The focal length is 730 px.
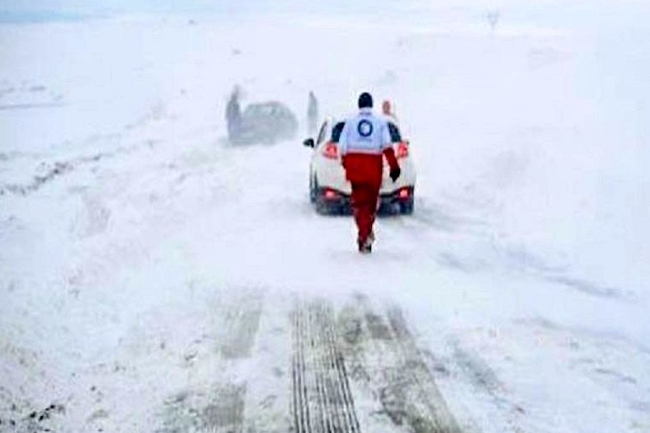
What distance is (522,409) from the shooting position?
16.2 ft

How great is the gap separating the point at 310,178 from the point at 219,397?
28.1 ft

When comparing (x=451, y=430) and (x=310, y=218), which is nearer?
(x=451, y=430)

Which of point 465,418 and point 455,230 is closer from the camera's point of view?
point 465,418

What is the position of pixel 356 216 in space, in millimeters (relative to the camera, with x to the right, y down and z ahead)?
(432, -3, 9936)

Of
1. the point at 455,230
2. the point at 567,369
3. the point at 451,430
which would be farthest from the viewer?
the point at 455,230

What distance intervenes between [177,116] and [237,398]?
38.3 meters

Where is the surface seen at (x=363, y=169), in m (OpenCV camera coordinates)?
(0.54, -0.64, 9.99)

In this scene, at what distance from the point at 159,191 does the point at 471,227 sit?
6.77 metres

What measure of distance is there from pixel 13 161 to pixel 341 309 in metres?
18.8

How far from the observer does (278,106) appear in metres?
29.6

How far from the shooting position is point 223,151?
1004 inches

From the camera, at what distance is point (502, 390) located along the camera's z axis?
527 centimetres

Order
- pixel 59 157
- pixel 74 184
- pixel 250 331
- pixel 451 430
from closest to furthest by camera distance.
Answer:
pixel 451 430
pixel 250 331
pixel 74 184
pixel 59 157

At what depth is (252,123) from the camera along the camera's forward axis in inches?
1113

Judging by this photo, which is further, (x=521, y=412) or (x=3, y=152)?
(x=3, y=152)

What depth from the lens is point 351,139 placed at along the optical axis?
1004 cm

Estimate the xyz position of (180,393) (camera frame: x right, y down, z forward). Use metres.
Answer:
(-1.01, 1.24, 5.28)

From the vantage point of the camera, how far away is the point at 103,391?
5341 mm

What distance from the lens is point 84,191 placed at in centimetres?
1608

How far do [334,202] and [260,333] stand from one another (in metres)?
6.41

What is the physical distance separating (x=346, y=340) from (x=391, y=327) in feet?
1.81

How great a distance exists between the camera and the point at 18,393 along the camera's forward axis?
17.5ft
